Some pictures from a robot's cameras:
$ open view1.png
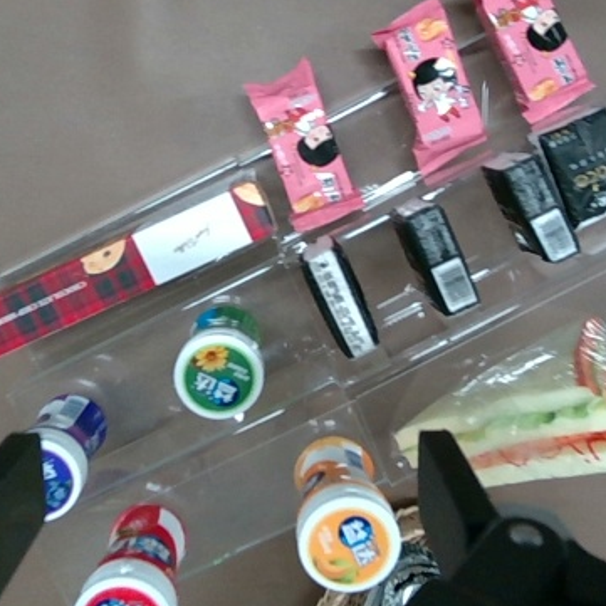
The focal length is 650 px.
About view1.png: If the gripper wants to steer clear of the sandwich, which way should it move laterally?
left
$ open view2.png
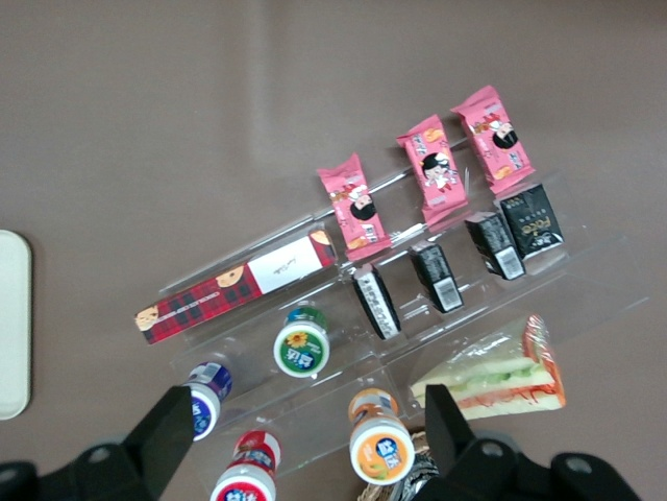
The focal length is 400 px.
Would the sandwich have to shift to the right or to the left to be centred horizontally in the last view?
left
